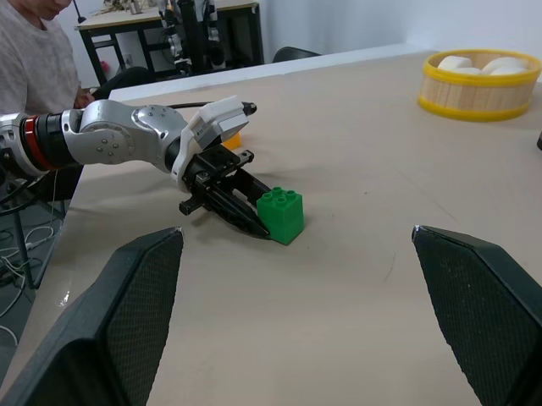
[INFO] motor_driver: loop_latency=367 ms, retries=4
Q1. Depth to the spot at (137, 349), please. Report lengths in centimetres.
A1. 6.8

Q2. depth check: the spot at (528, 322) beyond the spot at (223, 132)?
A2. no

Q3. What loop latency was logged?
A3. 367 ms

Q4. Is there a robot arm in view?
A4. Yes, on the left

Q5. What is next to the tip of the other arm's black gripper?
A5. A green toy block

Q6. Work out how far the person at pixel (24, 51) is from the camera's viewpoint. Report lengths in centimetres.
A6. 94.1

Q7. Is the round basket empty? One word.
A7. No

